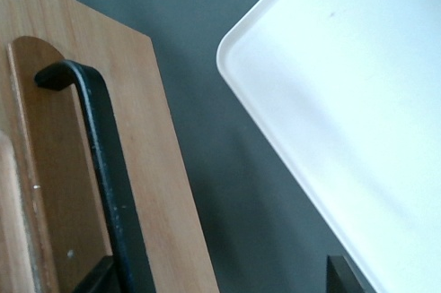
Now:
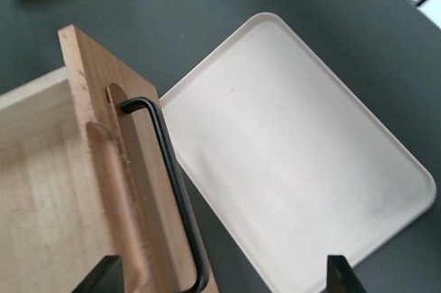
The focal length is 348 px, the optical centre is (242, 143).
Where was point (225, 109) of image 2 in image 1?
[323, 43]
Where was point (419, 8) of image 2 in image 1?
out of view
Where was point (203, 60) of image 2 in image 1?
out of view
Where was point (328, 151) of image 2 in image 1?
out of view
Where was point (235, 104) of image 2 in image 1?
[339, 34]
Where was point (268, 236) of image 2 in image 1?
[387, 232]
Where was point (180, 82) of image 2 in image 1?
[257, 7]
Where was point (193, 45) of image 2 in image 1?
out of view
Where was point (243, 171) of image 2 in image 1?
[350, 135]
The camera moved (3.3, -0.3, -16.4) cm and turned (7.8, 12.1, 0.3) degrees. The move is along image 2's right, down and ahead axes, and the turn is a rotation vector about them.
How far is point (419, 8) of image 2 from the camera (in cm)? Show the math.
Match in image 1: out of view, so can't triangulate
Estimated depth ≈ 52.0 cm
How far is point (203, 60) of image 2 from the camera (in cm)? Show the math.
Match in image 1: out of view, so can't triangulate
Estimated depth ≈ 58.2 cm
